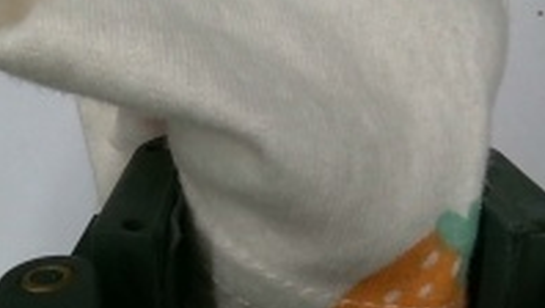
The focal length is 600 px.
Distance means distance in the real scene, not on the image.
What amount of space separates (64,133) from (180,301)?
0.527 ft

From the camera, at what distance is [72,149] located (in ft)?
0.749

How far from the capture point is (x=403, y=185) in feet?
0.270

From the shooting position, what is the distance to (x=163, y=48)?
0.258ft

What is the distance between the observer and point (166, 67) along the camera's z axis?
0.078 metres

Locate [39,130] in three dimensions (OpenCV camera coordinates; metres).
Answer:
(-0.091, -0.009, 0.233)

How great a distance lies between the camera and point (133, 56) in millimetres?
78

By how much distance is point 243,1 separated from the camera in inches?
3.20

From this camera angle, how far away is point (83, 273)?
0.073 meters

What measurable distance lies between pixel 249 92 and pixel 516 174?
0.047 metres

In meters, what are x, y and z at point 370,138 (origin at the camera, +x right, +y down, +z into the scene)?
(0.013, -0.002, 0.082)

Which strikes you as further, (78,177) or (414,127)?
(78,177)

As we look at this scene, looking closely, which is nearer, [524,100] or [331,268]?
[331,268]

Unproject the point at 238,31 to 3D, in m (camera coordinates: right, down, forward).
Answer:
(-0.005, -0.016, 0.081)

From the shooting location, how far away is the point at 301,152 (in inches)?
3.12

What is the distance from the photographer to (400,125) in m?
0.082

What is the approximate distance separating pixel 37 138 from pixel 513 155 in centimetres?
17.6

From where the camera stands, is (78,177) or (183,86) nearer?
(183,86)

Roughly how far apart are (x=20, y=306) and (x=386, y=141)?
5.0 centimetres
